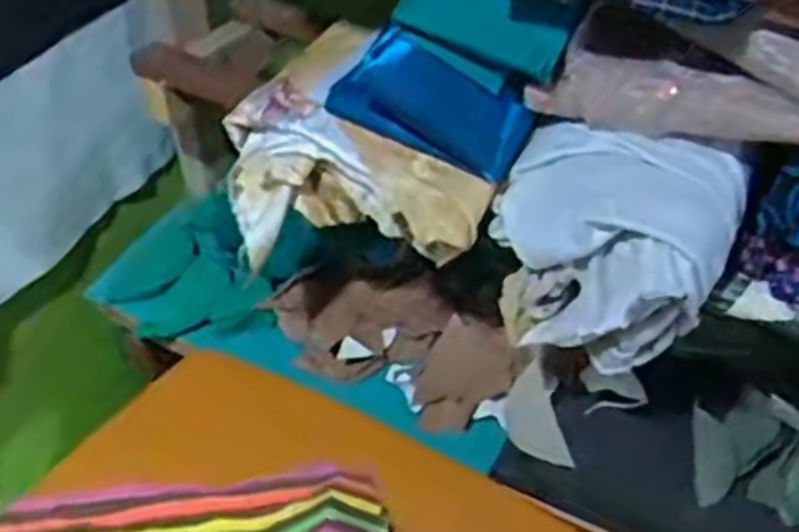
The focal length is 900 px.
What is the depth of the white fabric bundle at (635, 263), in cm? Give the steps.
Edge pixels: (488, 227), (739, 227)
Physical size ≈ 19.9 cm
Apparent size = 739 - 488 = 251 px
Distance = focal length · physical size / apparent size = 900 · 19.9 / 251 = 71.4 cm
